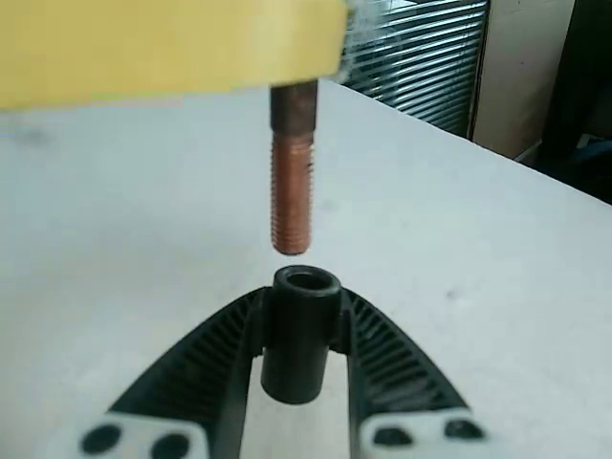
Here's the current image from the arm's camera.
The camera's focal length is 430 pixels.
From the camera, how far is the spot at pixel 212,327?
10.9 centimeters
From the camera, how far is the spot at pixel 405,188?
39.8 centimeters
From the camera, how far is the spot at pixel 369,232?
34.8 centimeters
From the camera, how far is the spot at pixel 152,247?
32.9 centimeters
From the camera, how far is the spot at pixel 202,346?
10.1 centimeters
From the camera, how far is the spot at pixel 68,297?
29.1 centimeters
